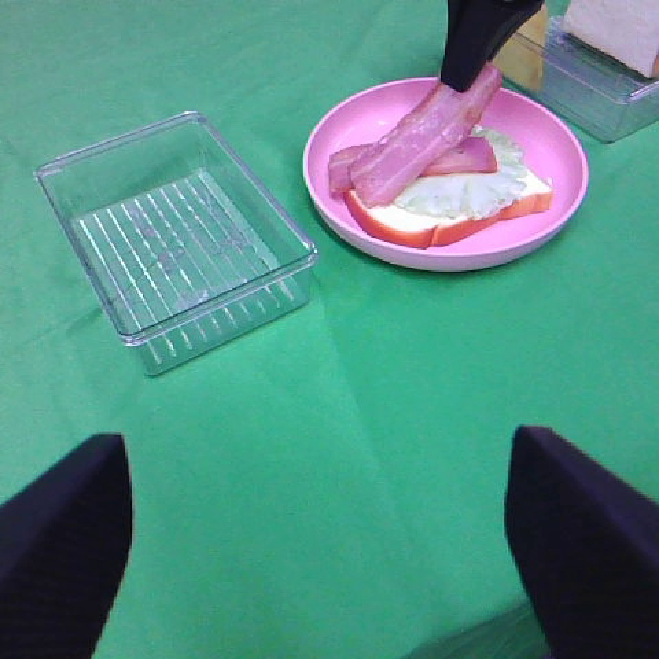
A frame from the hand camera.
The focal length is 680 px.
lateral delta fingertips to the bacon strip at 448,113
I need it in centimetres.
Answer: Right 10.2cm.
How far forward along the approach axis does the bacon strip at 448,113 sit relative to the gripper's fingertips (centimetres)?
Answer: 40.6cm.
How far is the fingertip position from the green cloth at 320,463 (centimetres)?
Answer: 27.3cm.
